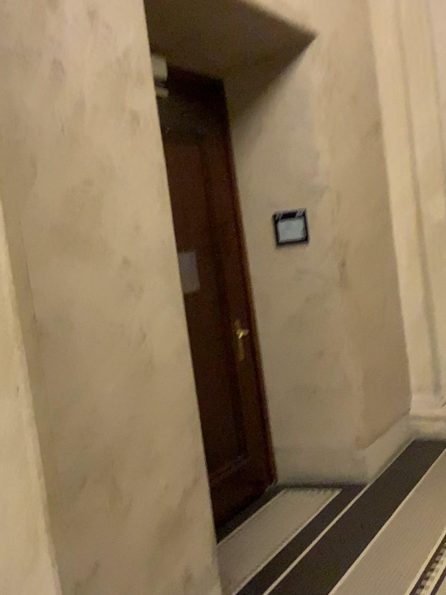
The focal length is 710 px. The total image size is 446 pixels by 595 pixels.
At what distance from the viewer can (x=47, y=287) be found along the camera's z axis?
7.09 feet

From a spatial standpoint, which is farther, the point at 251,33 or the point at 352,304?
the point at 352,304

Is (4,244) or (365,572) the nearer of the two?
(4,244)

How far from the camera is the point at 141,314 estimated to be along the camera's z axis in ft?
8.39

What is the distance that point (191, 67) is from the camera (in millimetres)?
4012

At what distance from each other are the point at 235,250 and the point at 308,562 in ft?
5.98

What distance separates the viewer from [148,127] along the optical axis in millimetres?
2677

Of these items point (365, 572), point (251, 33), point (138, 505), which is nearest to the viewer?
point (138, 505)

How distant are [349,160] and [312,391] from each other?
1.47 meters

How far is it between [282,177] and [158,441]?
2205 mm

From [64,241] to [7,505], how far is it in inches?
37.9

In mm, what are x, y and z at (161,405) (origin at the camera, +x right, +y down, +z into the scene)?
(-224, 394, 2609)

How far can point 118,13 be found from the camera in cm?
258

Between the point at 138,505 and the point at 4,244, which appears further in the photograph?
the point at 138,505

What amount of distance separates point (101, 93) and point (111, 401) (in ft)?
3.44

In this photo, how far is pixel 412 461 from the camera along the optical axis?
4.52 metres

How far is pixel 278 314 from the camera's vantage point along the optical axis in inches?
173

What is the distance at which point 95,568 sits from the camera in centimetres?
223

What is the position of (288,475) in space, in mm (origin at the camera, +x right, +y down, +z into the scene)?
(419, 1132, 4514)

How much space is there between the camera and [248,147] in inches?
172

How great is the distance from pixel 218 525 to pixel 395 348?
1843 millimetres

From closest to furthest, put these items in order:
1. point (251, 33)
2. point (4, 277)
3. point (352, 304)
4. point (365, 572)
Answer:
point (4, 277) → point (365, 572) → point (251, 33) → point (352, 304)

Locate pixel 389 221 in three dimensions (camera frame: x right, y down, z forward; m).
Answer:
(1.16, -0.53, 4.93)
